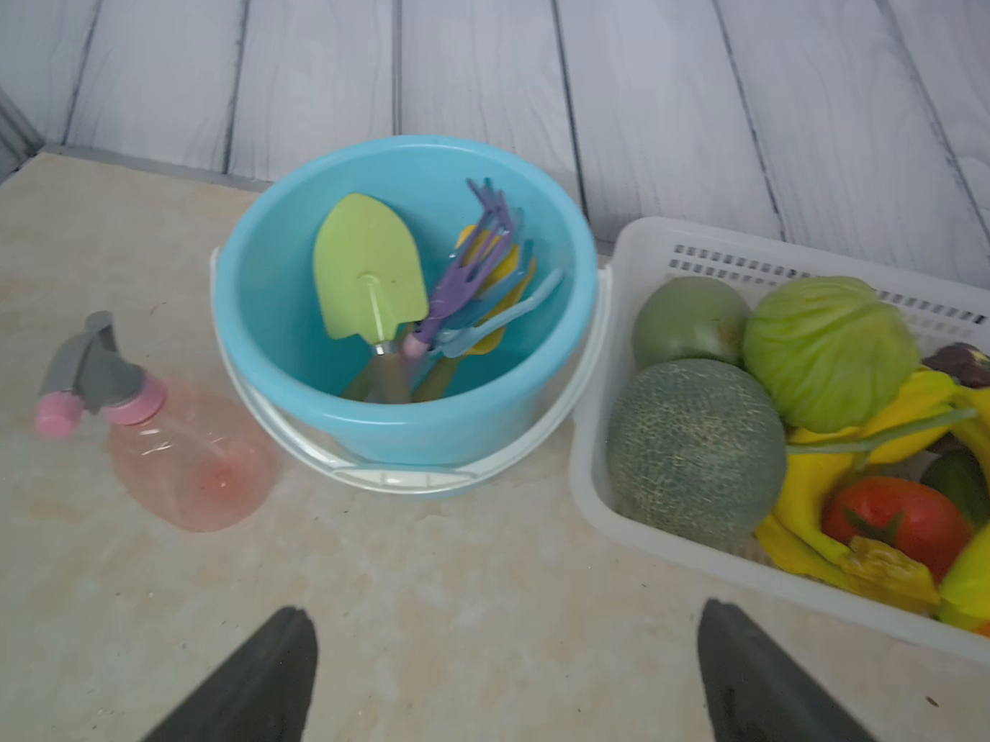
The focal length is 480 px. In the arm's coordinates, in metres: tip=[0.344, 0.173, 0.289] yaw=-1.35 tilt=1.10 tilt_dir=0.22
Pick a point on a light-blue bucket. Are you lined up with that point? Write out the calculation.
Light-blue bucket: pixel (256, 340)
Going straight down, the gripper lands at: (504, 687)
Error right in the picture ≈ -0.131 m
Error up in the picture ≈ 0.129 m
Picture right, in the arm's axes = (cos(yaw), sin(yaw)) = (cos(-1.35), sin(-1.35)) = (0.219, -0.976)
Picture up, in the arm's axes = (-sin(yaw), cos(yaw)) = (0.976, 0.219)
Move = error right × picture right + error up × picture up = -0.131 × (0.219, -0.976) + 0.129 × (0.976, 0.219) = (0.097, 0.156) m
Target = tip + move = (0.344, 0.173) + (0.097, 0.156) = (0.441, 0.329) m
Length of the move = √(0.097² + 0.156²) = 0.184 m
Lined up (within 0.02 m)? 0.184 ≥ 0.02, so no
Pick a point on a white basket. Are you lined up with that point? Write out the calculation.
White basket: pixel (649, 236)
Going straight down, the gripper lands at: (504, 687)
Error right in the picture ≈ 0.117 m
Error up in the picture ≈ 0.294 m
Picture right, in the arm's axes = (cos(yaw), sin(yaw)) = (cos(-1.35), sin(-1.35)) = (0.219, -0.976)
Picture up, in the arm's axes = (-sin(yaw), cos(yaw)) = (0.976, 0.219)
Move = error right × picture right + error up × picture up = 0.117 × (0.219, -0.976) + 0.294 × (0.976, 0.219) = (0.313, -0.050) m
Target = tip + move = (0.344, 0.173) + (0.313, -0.050) = (0.657, 0.123) m
Length of the move = √(0.313² + (-0.050)²) = 0.317 m
Lined up (within 0.02 m)? 0.317 ≥ 0.02, so no
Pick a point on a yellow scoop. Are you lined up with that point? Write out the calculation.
Yellow scoop: pixel (505, 265)
Going straight down, the gripper lands at: (504, 687)
Error right in the picture ≈ -0.004 m
Error up in the picture ≈ 0.214 m
Picture right, in the arm's axes = (cos(yaw), sin(yaw)) = (cos(-1.35), sin(-1.35)) = (0.219, -0.976)
Picture up, in the arm's axes = (-sin(yaw), cos(yaw)) = (0.976, 0.219)
Move = error right × picture right + error up × picture up = -0.004 × (0.219, -0.976) + 0.214 × (0.976, 0.219) = (0.208, 0.051) m
Target = tip + move = (0.344, 0.173) + (0.208, 0.051) = (0.552, 0.224) m
Length of the move = √(0.208² + 0.051²) = 0.214 m
Lined up (within 0.02 m)? 0.214 ≥ 0.02, so no
